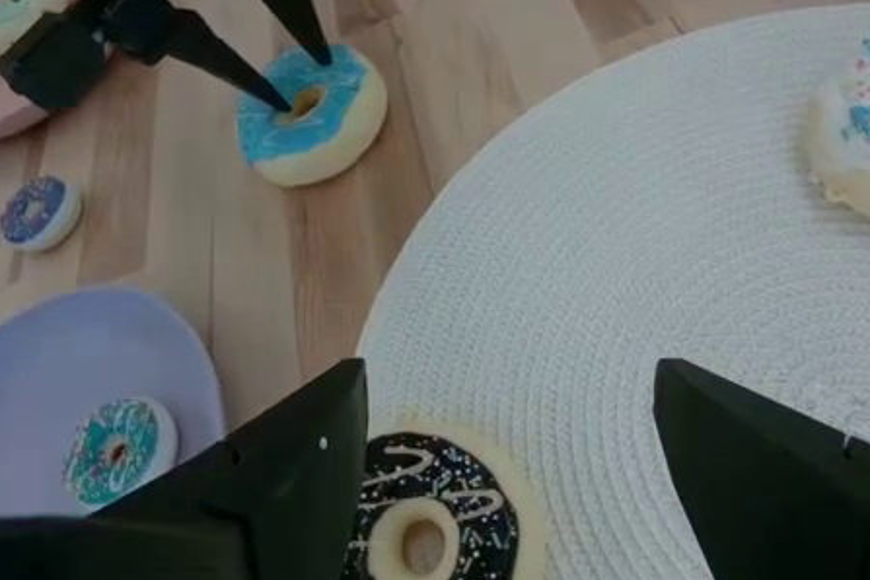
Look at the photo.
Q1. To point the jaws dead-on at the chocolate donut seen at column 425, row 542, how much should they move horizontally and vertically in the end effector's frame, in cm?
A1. 2.0 to the left, 9.8 down

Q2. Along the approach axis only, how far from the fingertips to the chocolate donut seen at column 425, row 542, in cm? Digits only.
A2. 6.9

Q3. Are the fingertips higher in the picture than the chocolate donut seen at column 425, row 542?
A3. yes

